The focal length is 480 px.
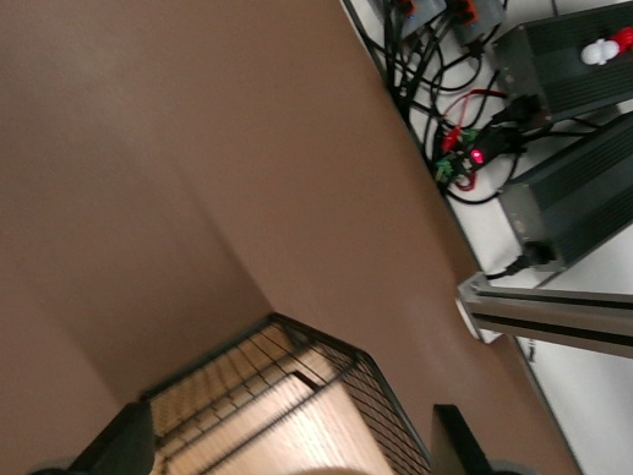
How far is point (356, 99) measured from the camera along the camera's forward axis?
544 mm

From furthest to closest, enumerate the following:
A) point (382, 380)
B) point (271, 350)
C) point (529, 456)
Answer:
point (529, 456) → point (271, 350) → point (382, 380)

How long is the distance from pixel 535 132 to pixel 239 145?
38.8 centimetres

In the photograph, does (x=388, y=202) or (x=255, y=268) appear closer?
(x=255, y=268)

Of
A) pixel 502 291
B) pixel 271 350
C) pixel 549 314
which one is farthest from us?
pixel 502 291

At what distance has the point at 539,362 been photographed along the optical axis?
59.8 centimetres

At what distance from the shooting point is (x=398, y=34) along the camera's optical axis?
54.6 centimetres

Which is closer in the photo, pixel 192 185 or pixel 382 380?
pixel 382 380

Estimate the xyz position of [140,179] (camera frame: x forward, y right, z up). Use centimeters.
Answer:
(47.1, -17.4, 5.7)

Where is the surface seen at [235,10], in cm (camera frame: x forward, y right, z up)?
(51.0, -8.6, 24.1)

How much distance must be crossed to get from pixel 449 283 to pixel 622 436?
13.50 inches

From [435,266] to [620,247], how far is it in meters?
0.29

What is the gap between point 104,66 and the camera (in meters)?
0.47

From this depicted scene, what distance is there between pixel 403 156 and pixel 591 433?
0.45 meters

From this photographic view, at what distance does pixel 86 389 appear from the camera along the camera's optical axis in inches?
17.49

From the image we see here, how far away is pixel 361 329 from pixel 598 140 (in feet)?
1.23

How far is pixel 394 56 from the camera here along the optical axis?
1.805 ft

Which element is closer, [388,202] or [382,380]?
[382,380]

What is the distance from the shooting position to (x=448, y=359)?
55.7 cm

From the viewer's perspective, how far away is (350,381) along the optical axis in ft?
1.16

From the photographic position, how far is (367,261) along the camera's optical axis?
0.54 meters

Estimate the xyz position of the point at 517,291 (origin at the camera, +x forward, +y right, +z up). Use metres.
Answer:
(0.511, 0.218, -0.059)

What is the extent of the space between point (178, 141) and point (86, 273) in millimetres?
157
